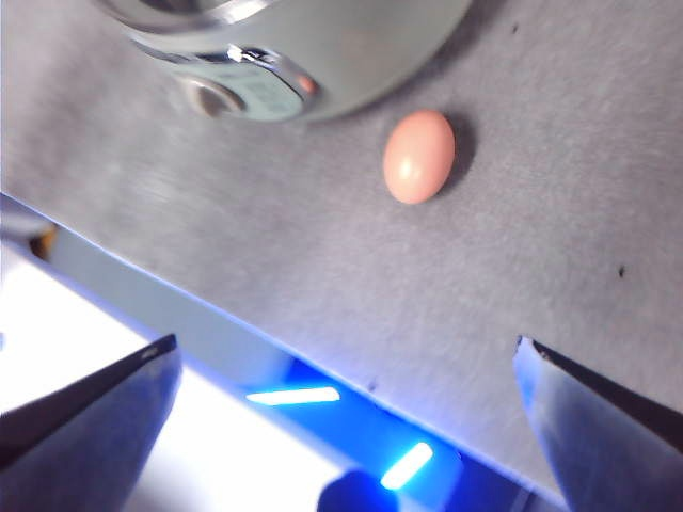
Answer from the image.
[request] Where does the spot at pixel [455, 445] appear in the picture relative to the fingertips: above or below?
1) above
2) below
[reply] 2)
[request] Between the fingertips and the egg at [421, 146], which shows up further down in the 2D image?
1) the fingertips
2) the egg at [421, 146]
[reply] 1)
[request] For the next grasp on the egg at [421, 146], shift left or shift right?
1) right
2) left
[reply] 1)
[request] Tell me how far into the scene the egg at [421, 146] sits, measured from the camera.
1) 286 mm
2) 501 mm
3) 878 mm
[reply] 1)
